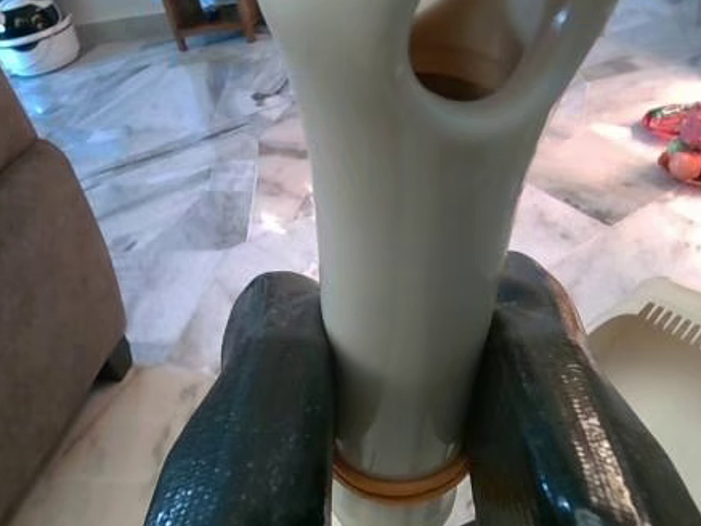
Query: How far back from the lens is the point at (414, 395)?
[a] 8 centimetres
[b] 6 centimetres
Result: a
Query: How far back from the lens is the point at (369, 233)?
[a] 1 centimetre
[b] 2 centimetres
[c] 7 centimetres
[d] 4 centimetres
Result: c
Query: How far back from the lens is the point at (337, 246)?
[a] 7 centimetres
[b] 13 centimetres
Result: a
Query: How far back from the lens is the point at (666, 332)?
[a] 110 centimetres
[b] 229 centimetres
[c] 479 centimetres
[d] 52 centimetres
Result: d
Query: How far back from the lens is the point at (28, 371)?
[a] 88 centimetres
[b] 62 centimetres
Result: a
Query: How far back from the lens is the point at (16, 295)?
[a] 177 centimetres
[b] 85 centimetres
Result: b
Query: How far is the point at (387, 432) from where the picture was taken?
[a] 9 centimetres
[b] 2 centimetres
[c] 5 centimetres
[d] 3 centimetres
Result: a
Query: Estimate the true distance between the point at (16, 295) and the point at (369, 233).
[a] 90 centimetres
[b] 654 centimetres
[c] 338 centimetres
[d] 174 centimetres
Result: a
